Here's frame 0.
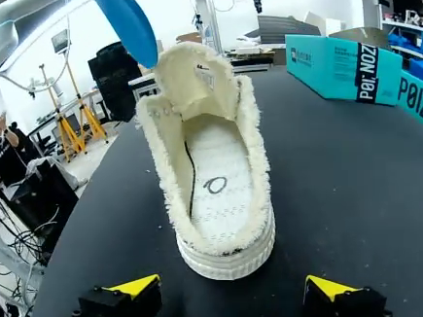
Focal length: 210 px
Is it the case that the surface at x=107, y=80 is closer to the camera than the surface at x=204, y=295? no
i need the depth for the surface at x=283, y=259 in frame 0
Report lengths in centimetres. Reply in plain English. Close to 13.3 cm.
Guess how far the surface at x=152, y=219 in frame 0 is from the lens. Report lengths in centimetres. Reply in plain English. 19.4 cm.
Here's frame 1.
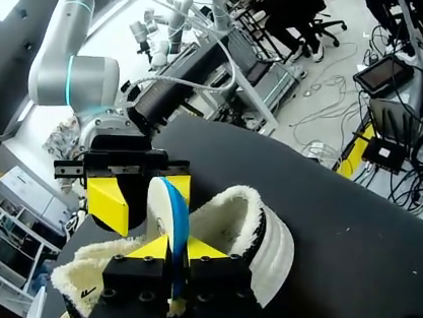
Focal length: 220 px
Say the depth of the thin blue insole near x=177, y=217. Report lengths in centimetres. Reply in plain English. Somewhere near 10.6 cm.
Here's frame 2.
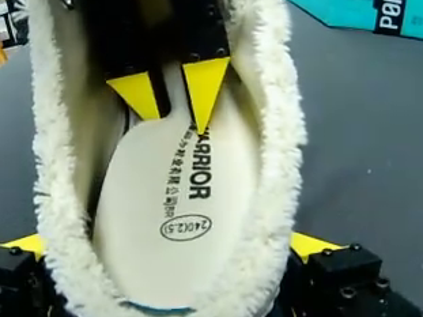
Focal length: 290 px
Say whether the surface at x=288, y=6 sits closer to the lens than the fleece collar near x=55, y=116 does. no
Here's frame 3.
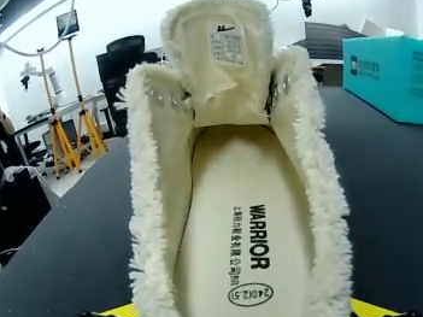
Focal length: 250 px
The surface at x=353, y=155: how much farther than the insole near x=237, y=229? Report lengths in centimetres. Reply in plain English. Approximately 11.7 cm.
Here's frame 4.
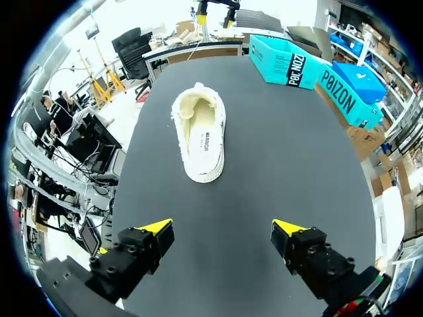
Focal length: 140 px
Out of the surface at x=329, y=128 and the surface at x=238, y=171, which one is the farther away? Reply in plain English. My answer is the surface at x=329, y=128.
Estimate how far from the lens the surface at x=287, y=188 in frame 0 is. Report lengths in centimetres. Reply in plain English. Depth: 19.2 cm.
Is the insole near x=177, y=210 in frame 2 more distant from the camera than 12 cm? no
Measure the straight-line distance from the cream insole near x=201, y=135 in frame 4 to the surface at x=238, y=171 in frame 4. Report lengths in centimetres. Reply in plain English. My estimate is 10.7 cm.
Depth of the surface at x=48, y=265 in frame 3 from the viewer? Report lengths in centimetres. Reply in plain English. It's about 15.2 cm away.
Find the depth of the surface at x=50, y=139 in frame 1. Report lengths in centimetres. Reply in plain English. Looks like 390.0 cm.
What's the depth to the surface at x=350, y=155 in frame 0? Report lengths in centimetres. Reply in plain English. About 21.9 cm.
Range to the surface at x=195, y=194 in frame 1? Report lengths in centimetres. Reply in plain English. 26.8 cm from the camera.
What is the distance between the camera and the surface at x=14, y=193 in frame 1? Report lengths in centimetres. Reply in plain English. 252.0 cm.
